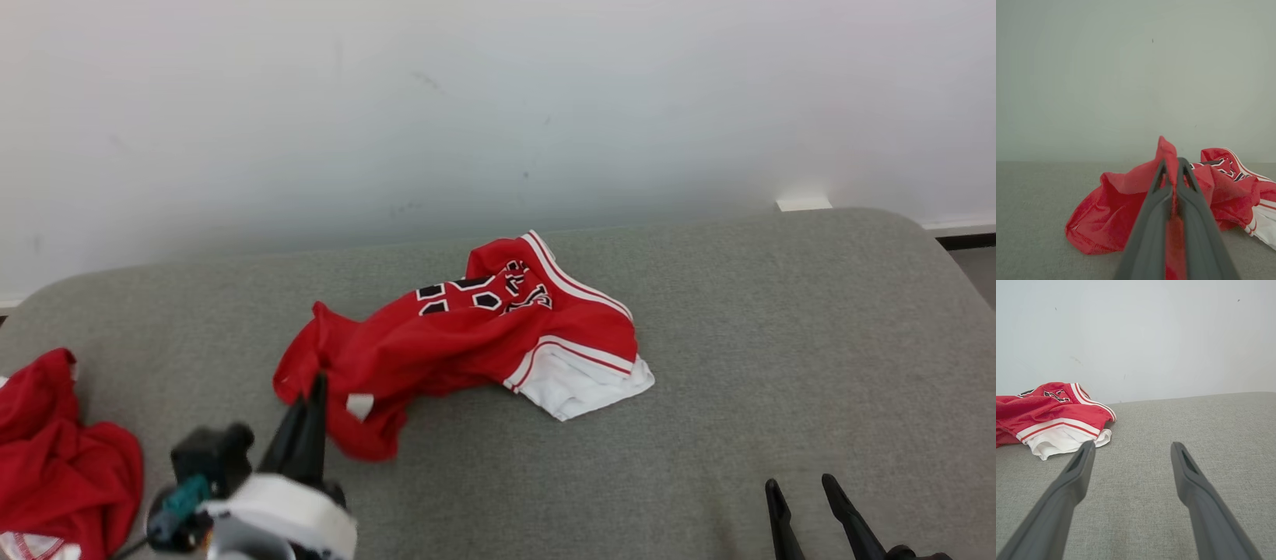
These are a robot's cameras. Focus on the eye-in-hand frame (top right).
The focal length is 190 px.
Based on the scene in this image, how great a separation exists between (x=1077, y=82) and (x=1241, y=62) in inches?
19.68

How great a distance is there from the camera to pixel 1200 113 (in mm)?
634

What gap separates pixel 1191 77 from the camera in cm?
56.9

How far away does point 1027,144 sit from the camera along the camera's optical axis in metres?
0.647

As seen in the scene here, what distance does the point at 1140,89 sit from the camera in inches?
22.80

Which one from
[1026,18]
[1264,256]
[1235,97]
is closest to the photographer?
[1264,256]

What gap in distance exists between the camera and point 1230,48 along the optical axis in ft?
1.743

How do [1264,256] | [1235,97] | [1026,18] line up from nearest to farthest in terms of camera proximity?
[1264,256] → [1026,18] → [1235,97]

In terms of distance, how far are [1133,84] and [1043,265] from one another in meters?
0.475

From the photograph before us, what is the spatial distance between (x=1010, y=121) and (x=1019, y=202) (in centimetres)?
42.5

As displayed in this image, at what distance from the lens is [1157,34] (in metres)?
0.506

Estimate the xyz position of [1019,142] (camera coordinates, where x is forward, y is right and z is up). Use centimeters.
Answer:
(64.4, -35.4, -0.8)

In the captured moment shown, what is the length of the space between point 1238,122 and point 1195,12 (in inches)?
15.63

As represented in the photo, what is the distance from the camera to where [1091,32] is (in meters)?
0.498

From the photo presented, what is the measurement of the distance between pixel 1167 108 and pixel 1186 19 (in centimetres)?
25.8

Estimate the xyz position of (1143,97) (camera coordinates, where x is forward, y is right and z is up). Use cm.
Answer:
(59.2, 2.2, 13.2)

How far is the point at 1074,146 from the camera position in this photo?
66.3 centimetres

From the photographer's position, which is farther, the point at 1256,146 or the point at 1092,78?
the point at 1256,146

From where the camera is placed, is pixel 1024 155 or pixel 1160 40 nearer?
pixel 1160 40

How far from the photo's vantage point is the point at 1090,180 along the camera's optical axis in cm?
31.2

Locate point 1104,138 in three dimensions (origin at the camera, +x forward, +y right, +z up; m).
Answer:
(0.655, -0.102, 0.006)

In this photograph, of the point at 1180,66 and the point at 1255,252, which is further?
the point at 1180,66

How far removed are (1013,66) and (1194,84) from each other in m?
0.497
